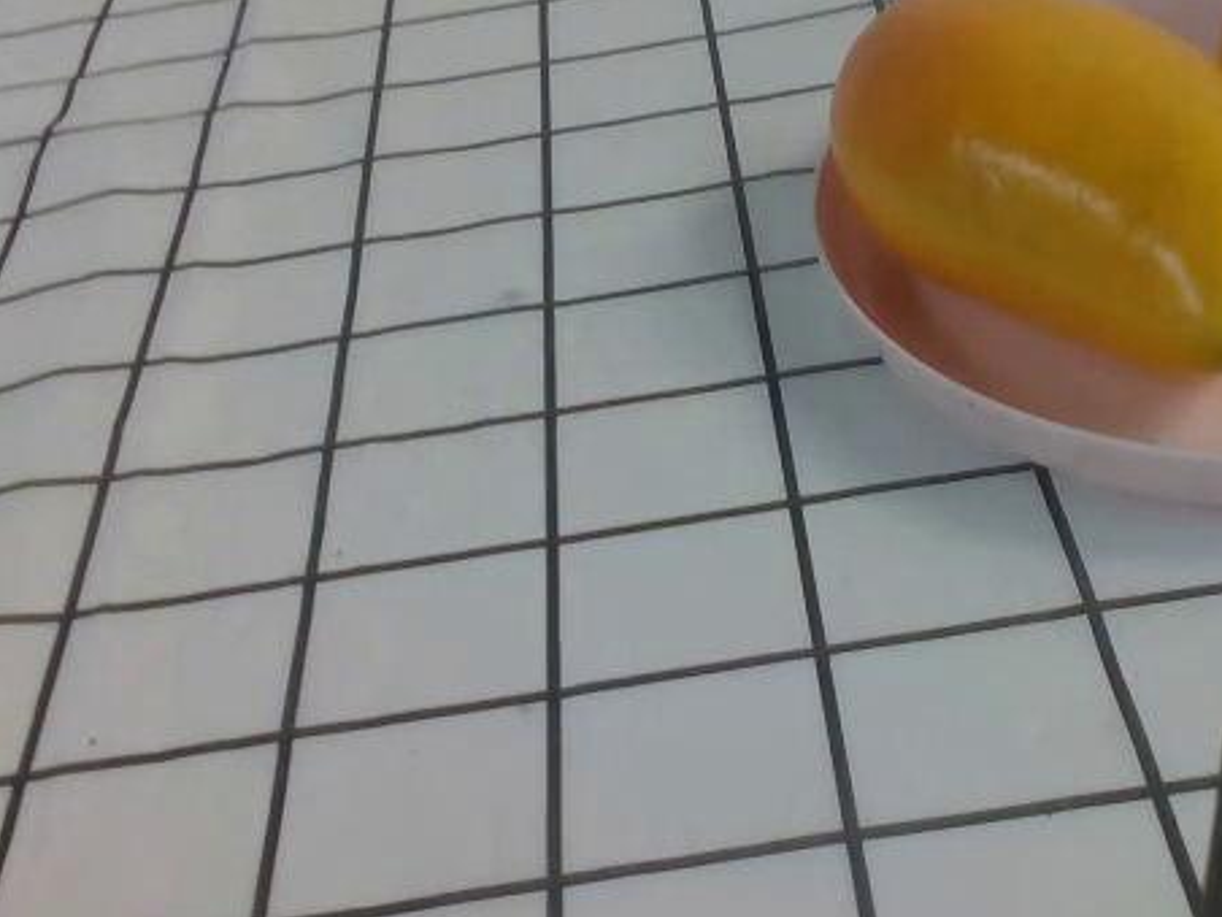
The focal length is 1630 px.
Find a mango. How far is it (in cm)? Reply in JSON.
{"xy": [1036, 144], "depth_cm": 29.8}
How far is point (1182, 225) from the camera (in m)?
0.28
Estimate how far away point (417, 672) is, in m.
0.29
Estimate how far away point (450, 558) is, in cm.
31.7
